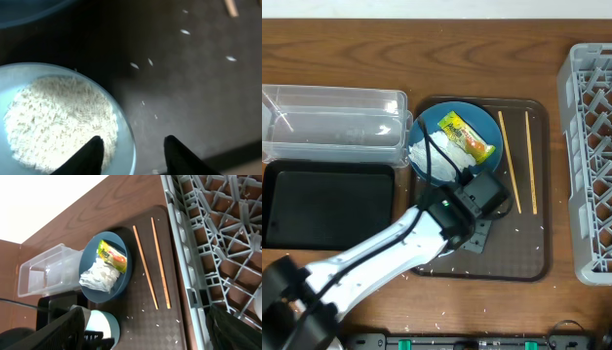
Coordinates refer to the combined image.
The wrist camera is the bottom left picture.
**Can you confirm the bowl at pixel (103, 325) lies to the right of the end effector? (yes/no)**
no

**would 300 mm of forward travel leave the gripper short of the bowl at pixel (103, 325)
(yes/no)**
no

